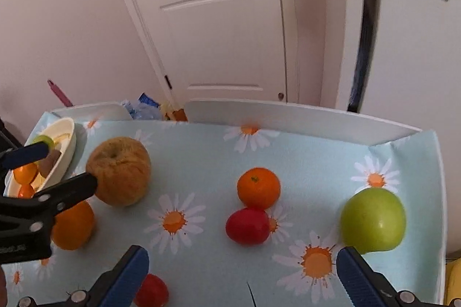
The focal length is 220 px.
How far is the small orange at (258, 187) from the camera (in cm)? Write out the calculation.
Real size ≈ 3.6 cm
Endpoints: (237, 184), (280, 191)
Size in the image = √((280 − 237)² + (191 − 184)²) = 44 px
Depth = focal length × real size / size in the image = 220 × 3.6 / 44 = 18.0 cm
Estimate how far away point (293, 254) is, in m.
0.17
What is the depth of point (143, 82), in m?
1.16
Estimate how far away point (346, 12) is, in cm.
15.7
